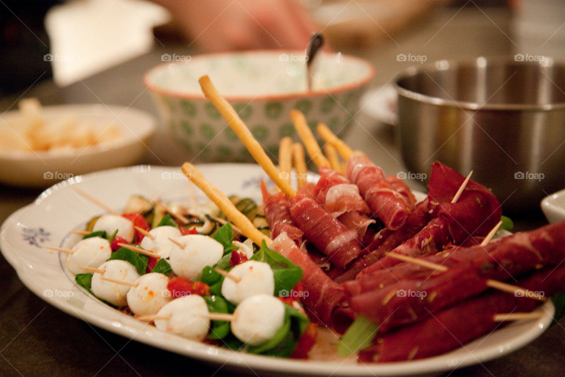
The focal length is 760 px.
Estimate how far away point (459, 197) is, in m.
0.41
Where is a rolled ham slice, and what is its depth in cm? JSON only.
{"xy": [316, 287], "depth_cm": 38.6}
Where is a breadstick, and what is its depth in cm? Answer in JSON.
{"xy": [244, 134], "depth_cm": 44.0}
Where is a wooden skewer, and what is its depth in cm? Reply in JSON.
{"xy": [488, 282], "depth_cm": 34.5}
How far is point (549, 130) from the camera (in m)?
0.45
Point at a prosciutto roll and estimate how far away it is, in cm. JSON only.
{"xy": [449, 217], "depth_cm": 39.9}
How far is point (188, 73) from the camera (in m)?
0.65
